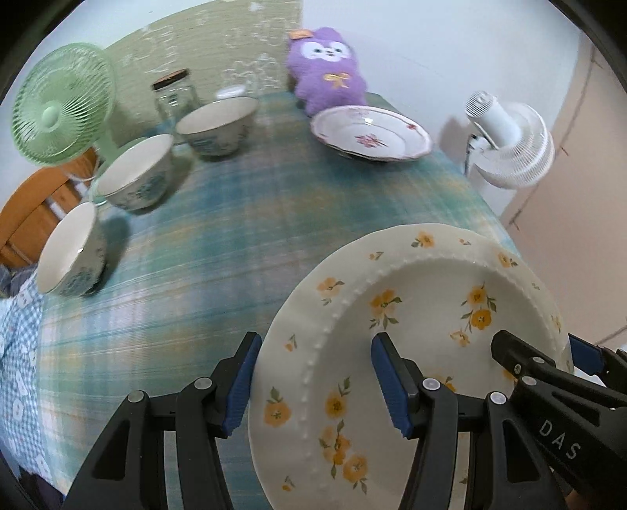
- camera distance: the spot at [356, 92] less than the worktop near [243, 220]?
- no
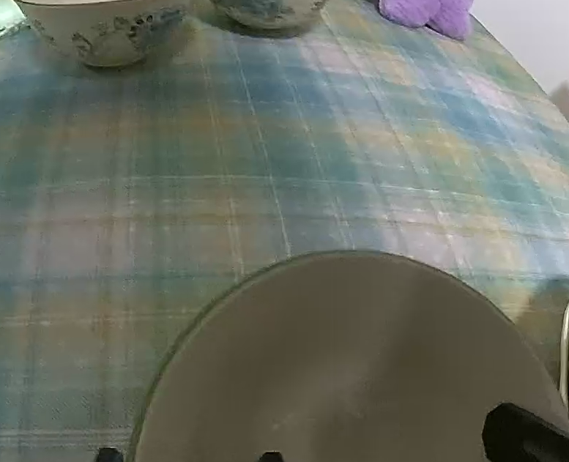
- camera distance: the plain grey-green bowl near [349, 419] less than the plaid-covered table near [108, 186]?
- yes
